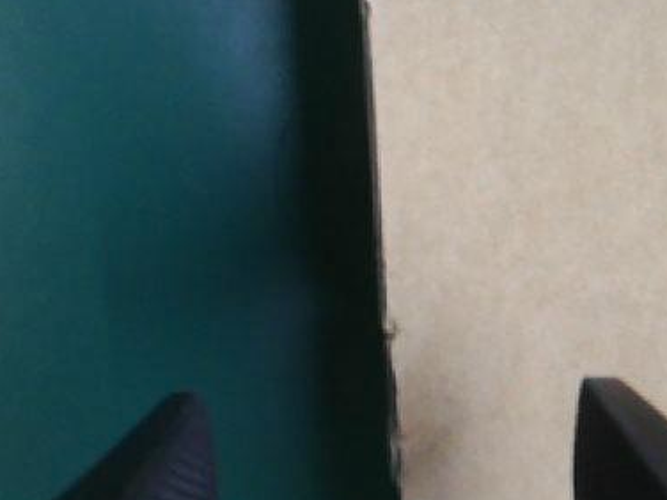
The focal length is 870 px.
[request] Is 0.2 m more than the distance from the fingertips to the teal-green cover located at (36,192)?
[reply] Yep.
